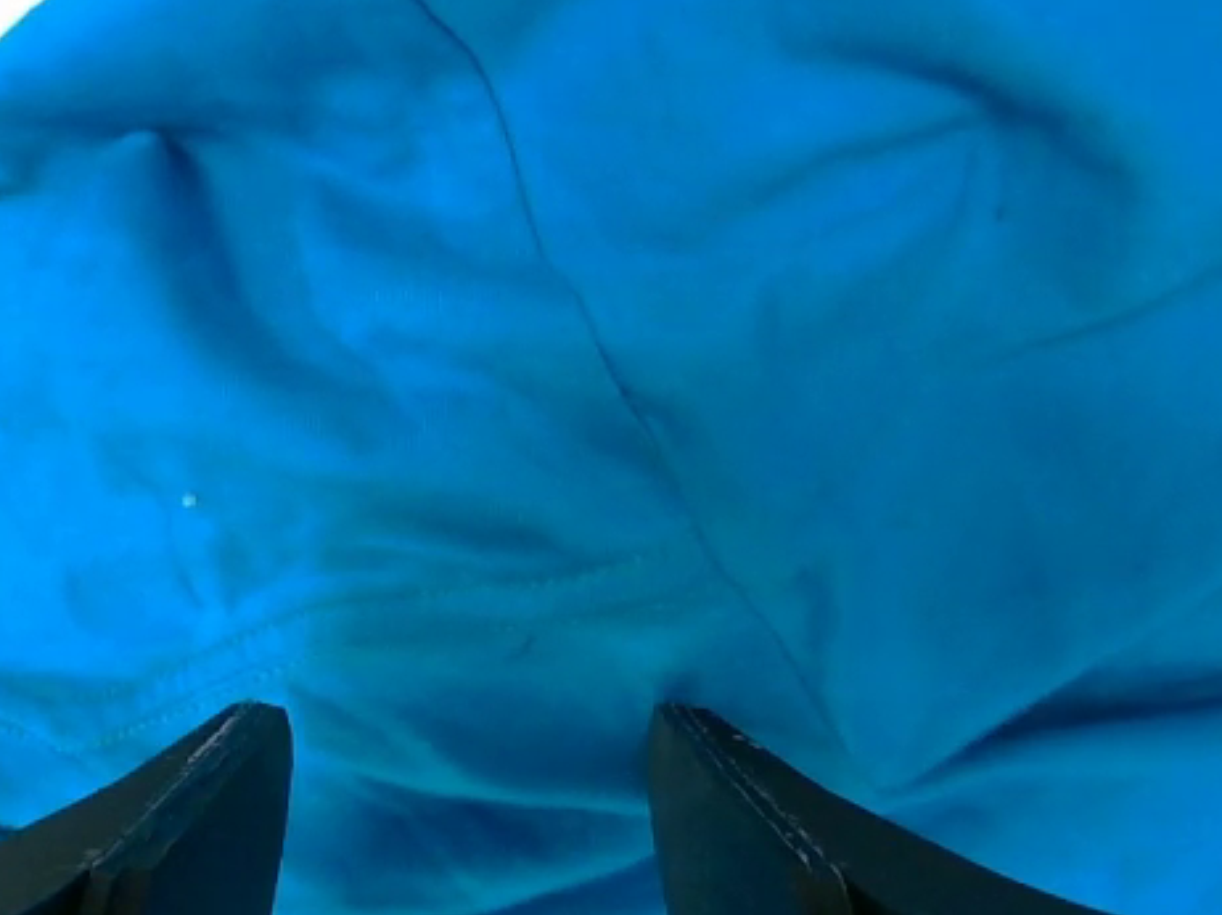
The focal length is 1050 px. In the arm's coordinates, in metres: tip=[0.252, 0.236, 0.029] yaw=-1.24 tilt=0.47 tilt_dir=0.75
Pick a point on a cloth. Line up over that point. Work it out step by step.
Cloth: at (453, 355)
Going straight down, the gripper lands at: (481, 687)
Offset right in the picture ≈ -0.004 m
Offset up in the picture ≈ 0.050 m
Picture right, in the arm's axes = (cos(yaw), sin(yaw)) = (cos(-1.24), sin(-1.24)) = (0.325, -0.946)
Picture up, in the arm's axes = (-sin(yaw), cos(yaw)) = (0.946, 0.325)
Move = offset right · picture right + offset up · picture up = -0.004 · (0.325, -0.946) + 0.050 · (0.946, 0.325) = (0.046, 0.020) m
Goal = tip + move = (0.252, 0.236) + (0.046, 0.020) = (0.298, 0.256) m
Distance to move = √(0.046² + 0.020²) = 0.050 m
Already lined up (within 0.02 m)? 0.050 ≥ 0.02, so no
